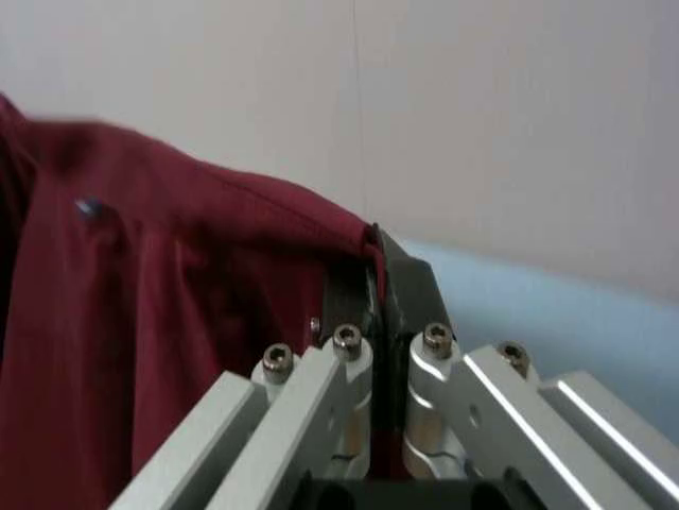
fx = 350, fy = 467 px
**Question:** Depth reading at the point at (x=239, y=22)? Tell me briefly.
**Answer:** The point at (x=239, y=22) is at a depth of 756 millimeters.

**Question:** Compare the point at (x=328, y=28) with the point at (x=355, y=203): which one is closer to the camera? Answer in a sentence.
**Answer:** Between the point at (x=328, y=28) and the point at (x=355, y=203), the one more in the foreground is the point at (x=328, y=28).

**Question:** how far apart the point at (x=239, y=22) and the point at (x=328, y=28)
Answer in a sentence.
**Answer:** Measured point to point, the point at (x=239, y=22) and the point at (x=328, y=28) are 227 millimeters apart.

